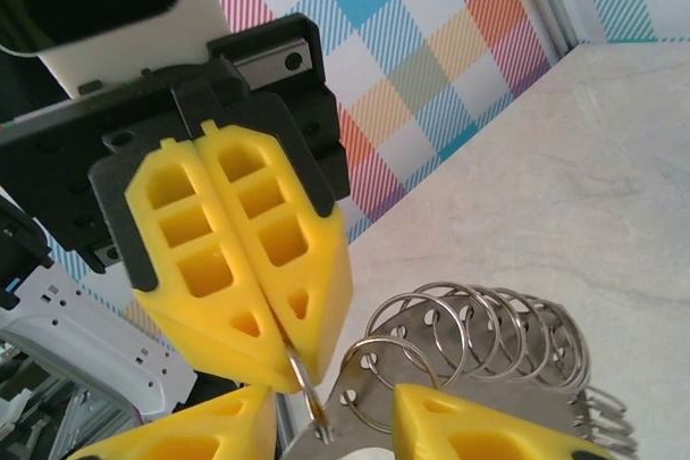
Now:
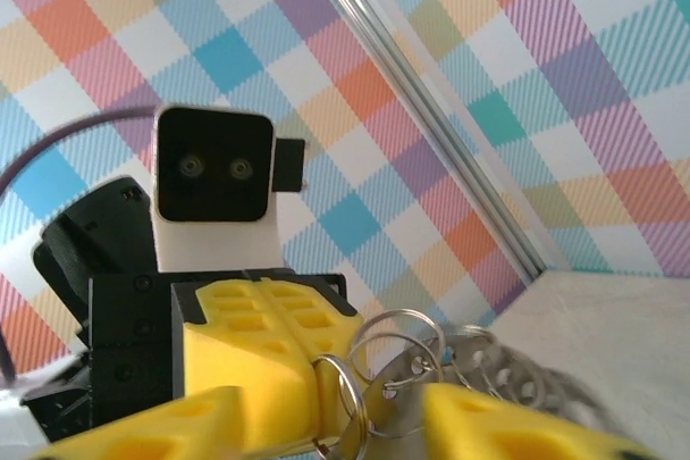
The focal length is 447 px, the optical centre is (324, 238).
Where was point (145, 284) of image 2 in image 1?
moved
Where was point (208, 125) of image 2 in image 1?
moved
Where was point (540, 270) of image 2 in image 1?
[571, 46]
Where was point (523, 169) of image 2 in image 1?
out of view
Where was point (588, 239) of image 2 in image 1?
out of view
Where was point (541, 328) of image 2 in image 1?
[563, 106]
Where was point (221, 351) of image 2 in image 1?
moved
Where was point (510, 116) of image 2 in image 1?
out of view
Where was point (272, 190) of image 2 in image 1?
moved
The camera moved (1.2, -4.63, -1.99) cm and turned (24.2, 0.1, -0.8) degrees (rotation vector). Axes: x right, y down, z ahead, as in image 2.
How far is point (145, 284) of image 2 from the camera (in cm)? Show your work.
Match in image 1: it moved, so can't triangulate
Depth: about 15.6 cm
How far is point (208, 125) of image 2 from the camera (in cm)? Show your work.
Match in image 1: it moved, so can't triangulate
Depth: about 15.8 cm
